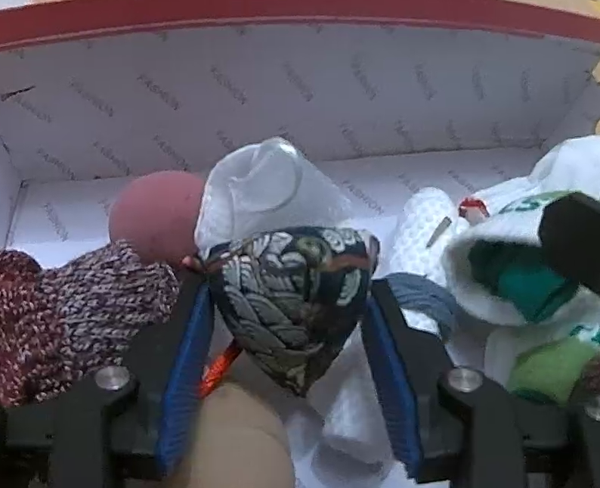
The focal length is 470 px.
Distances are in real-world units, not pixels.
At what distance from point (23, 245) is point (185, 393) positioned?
12.7 cm

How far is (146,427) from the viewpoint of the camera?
0.07 m

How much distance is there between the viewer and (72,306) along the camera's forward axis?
96mm

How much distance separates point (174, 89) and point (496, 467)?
0.510 ft

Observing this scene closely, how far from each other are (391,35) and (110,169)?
130 mm

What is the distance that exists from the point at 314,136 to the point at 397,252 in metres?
0.07

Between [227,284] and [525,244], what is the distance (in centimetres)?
9.0

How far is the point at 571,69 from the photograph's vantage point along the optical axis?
17.6 cm

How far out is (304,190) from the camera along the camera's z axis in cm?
11.5

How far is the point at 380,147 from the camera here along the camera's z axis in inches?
8.31

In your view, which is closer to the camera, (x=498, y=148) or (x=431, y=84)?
(x=431, y=84)

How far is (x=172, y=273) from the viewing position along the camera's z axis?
11.9 centimetres

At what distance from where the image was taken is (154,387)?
3.13 inches

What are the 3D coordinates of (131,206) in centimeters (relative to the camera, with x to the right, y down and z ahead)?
(-5.3, -1.1, 13.7)

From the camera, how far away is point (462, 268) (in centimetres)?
15.2

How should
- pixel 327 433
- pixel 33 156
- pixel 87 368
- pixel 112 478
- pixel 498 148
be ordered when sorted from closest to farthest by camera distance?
pixel 112 478, pixel 87 368, pixel 327 433, pixel 33 156, pixel 498 148

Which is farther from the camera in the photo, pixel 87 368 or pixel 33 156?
pixel 33 156

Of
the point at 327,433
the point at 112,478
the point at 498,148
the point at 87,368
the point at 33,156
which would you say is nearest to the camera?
the point at 112,478

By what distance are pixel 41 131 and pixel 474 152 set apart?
20.3 cm

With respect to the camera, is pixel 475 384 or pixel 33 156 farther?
pixel 33 156

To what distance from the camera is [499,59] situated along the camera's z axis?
169mm

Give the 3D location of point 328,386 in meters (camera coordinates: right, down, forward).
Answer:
(0.009, 0.043, 0.135)

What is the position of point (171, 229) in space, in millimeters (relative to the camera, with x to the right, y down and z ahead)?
(-38, -4, 133)
